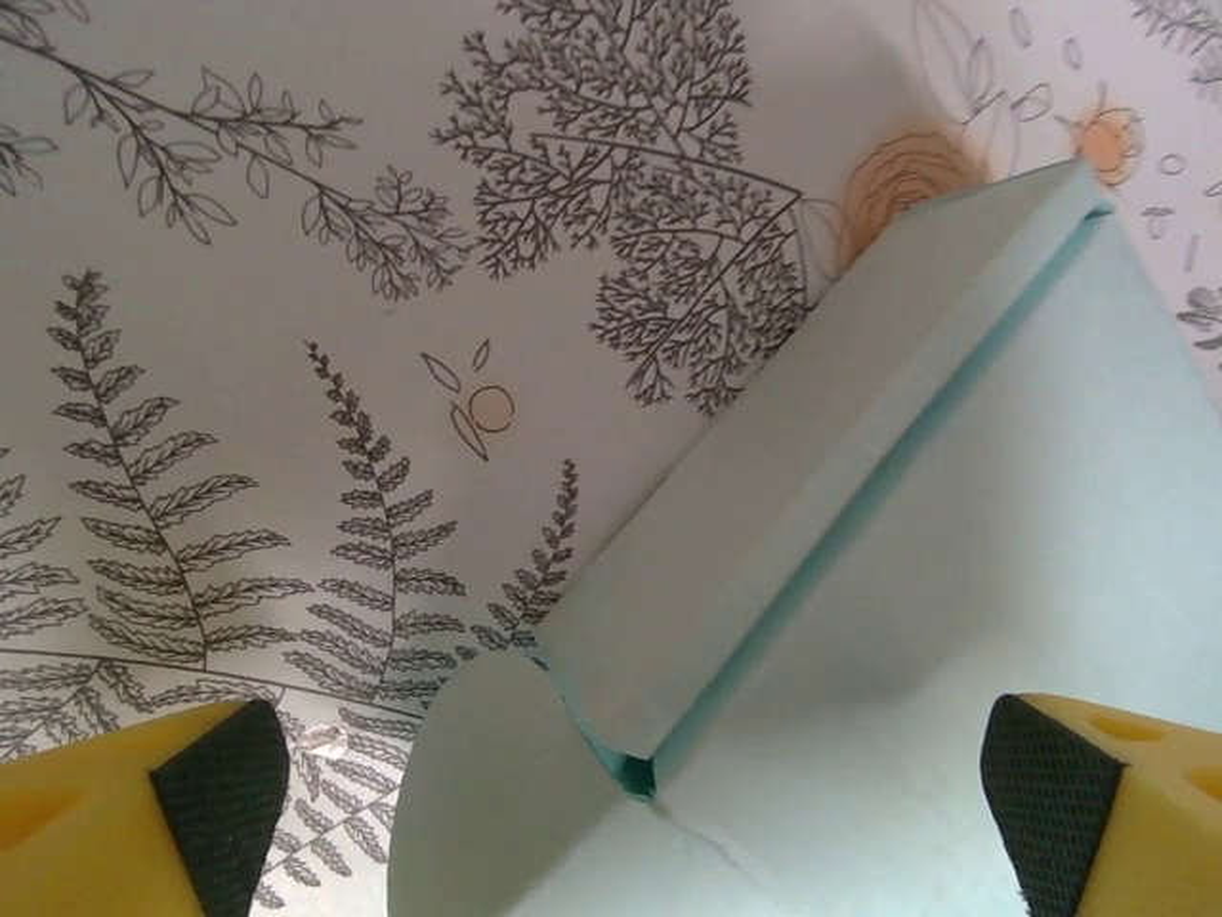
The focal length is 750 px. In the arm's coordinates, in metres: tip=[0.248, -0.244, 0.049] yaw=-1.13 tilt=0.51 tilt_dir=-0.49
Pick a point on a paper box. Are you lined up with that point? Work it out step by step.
Paper box: pixel (951, 507)
Going straight down, the gripper lands at: (631, 732)
Offset right in the picture ≈ 0.043 m
Offset up in the picture ≈ 0.026 m
Picture right, in the arm's axes = (cos(yaw), sin(yaw)) = (cos(-1.13), sin(-1.13)) = (0.427, -0.904)
Picture up, in the arm's axes = (-sin(yaw), cos(yaw)) = (0.904, 0.427)
Move = offset right × picture right + offset up × picture up = 0.043 × (0.427, -0.904) + 0.026 × (0.904, 0.427) = (0.042, -0.028) m
New position = tip + move = (0.248, -0.244) + (0.042, -0.028) = (0.290, -0.272) m
Distance to move = √(0.042² + (-0.028)²) = 0.050 m
Lined up (within 0.02 m)? 0.050 ≥ 0.02, so no
